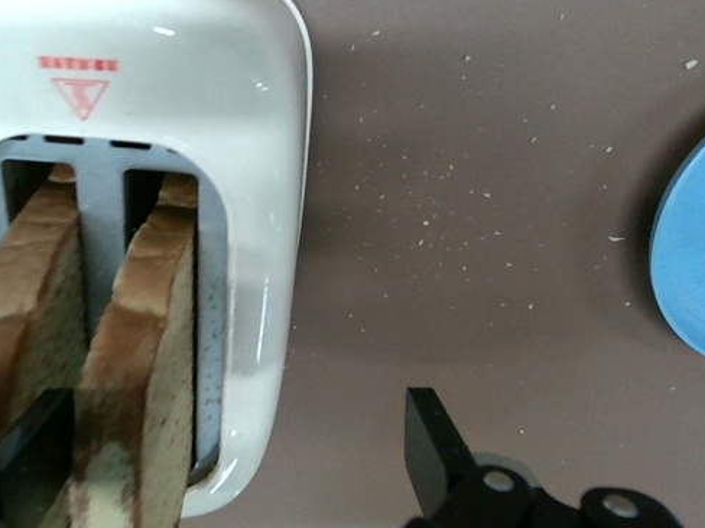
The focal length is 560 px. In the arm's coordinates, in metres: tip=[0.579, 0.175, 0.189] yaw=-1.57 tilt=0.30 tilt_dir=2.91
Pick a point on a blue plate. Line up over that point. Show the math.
Blue plate: pixel (692, 260)
Spot straight below the gripper: (256, 323)
Error right in the picture ≈ 0.256 m
Error up in the picture ≈ -0.057 m, ignoring height (the point only appears above the landing spot because of the viewpoint)
Picture right, in the arm's axes = (cos(yaw), sin(yaw)) = (cos(-1.57), sin(-1.57)) = (0.001, -1.000)
Picture up, in the arm's axes = (-sin(yaw), cos(yaw)) = (1.000, 0.001)
Move = error right × picture right + error up × picture up = 0.256 × (0.001, -1.000) + (-0.057) × (1.000, 0.001) = (-0.057, -0.256) m
New position = tip + move = (0.579, 0.175) + (-0.057, -0.256) = (0.522, -0.081) m
Distance to move = √((-0.057)² + (-0.256)²) = 0.262 m
Lined up already (within 0.02 m)? 0.262 ≥ 0.02, so no
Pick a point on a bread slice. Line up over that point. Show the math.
Bread slice: pixel (133, 437)
Spot straight below the gripper: (256, 323)
Error right in the picture ≈ -0.024 m
Error up in the picture ≈ 0.009 m, ignoring height (the point only appears below the landing spot because of the viewpoint)
Picture right, in the arm's axes = (cos(yaw), sin(yaw)) = (cos(-1.57), sin(-1.57)) = (0.001, -1.000)
Picture up, in the arm's axes = (-sin(yaw), cos(yaw)) = (1.000, 0.001)
Move = error right × picture right + error up × picture up = -0.024 × (0.001, -1.000) + 0.009 × (1.000, 0.001) = (0.009, 0.024) m
New position = tip + move = (0.579, 0.175) + (0.009, 0.024) = (0.588, 0.199) m
Distance to move = √(0.009² + 0.024²) = 0.026 m
Lined up already (within 0.02 m)? 0.026 ≥ 0.02, so no
